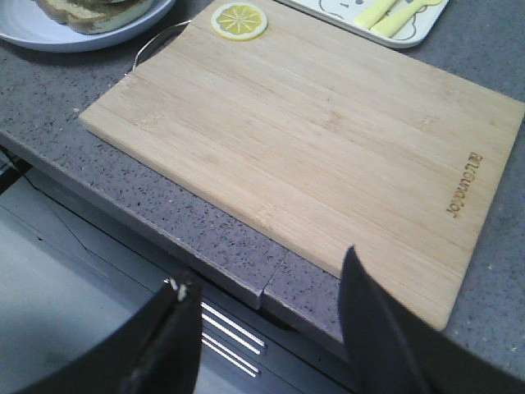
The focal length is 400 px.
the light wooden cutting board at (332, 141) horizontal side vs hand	Right
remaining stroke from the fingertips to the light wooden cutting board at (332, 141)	24.0 cm
